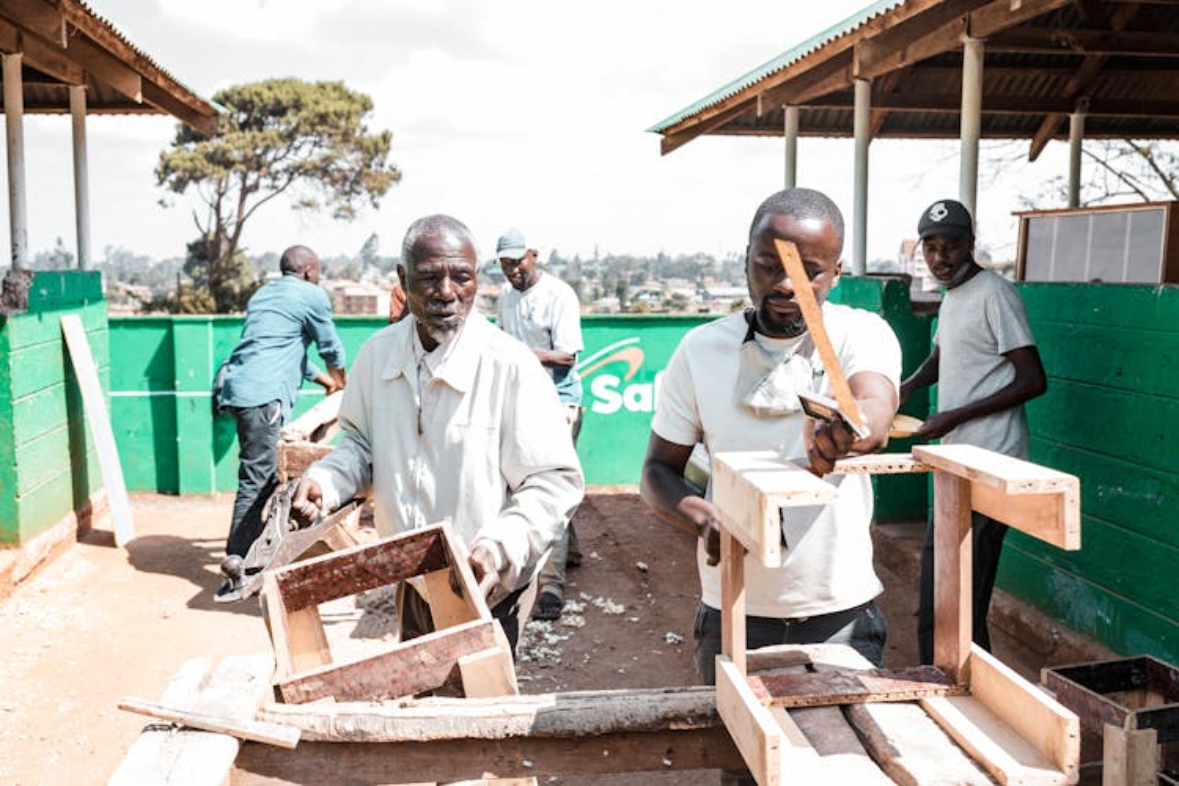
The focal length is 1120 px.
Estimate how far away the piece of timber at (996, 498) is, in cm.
179.4
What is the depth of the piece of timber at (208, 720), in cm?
191.4
